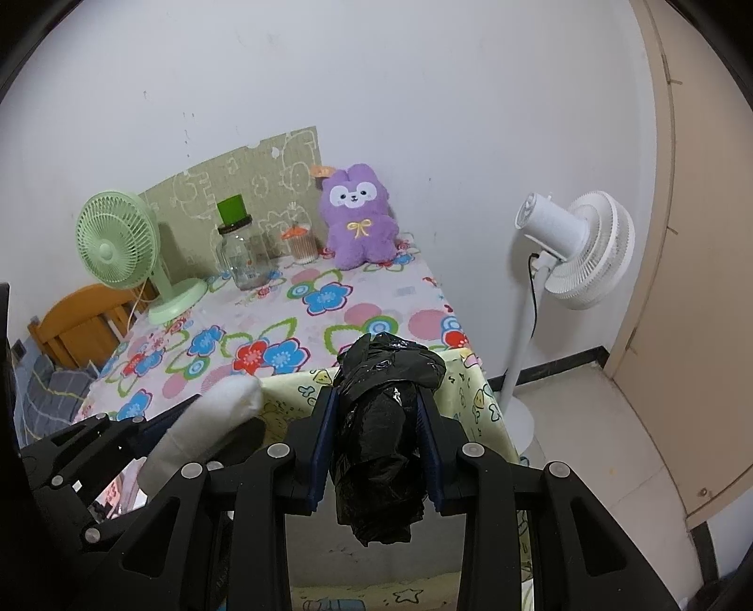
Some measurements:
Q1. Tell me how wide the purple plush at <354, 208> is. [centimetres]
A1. About 12.1 centimetres

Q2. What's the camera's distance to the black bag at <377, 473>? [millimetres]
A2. About 87 millimetres

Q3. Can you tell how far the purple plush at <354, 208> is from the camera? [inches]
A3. About 19.8 inches

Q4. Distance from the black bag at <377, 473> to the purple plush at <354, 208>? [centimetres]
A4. About 49.1 centimetres

